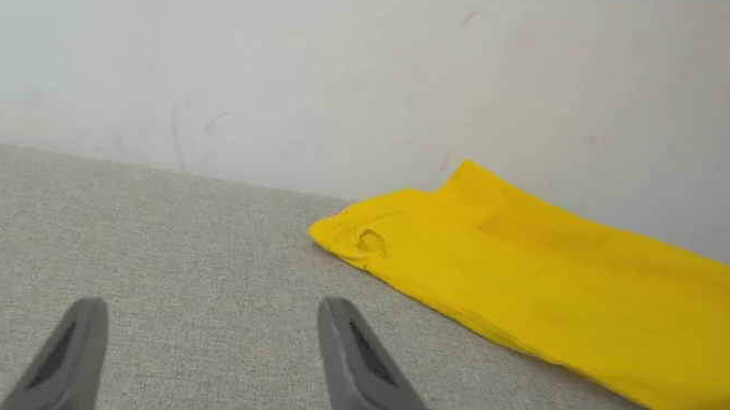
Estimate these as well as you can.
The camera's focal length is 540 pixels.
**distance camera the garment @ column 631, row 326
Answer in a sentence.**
Measured from the camera, the garment @ column 631, row 326 is 12.8 in away.

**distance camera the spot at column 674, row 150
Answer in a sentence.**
Measured from the camera, the spot at column 674, row 150 is 23.2 in away.

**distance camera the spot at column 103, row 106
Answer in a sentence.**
Measured from the camera, the spot at column 103, row 106 is 19.4 in away.

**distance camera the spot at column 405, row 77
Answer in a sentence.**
Measured from the camera, the spot at column 405, row 77 is 20.4 in away.

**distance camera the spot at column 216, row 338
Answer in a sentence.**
Measured from the camera, the spot at column 216, row 338 is 9.4 in away.

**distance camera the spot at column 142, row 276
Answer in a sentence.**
Measured from the camera, the spot at column 142, row 276 is 10.4 in away.

